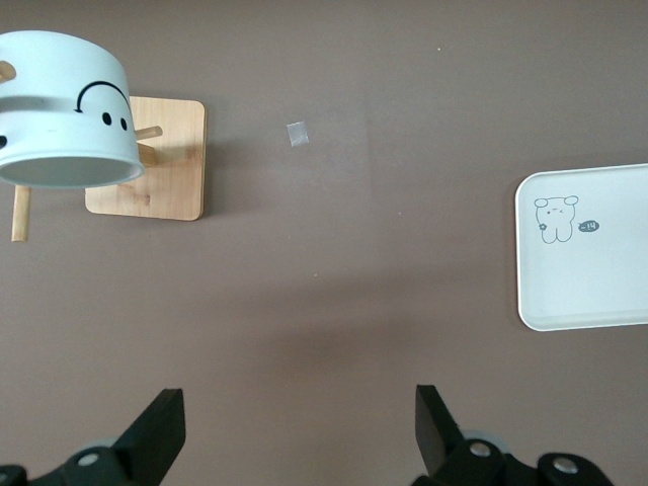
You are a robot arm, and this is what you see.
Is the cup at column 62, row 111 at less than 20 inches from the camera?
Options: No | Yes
Yes
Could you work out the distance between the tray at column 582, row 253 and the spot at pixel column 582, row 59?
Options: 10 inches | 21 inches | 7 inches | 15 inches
10 inches
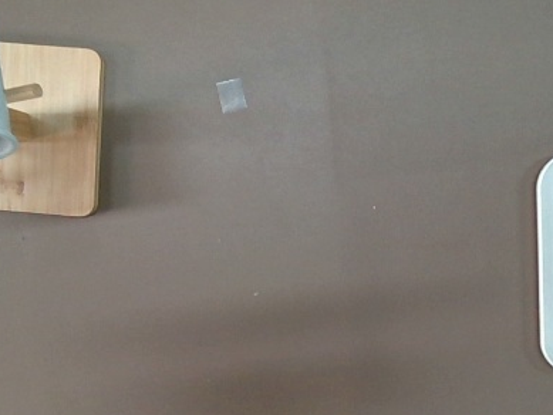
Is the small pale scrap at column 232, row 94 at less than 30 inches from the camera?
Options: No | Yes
Yes
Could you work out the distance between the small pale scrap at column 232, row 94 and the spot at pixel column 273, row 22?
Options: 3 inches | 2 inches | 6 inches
3 inches
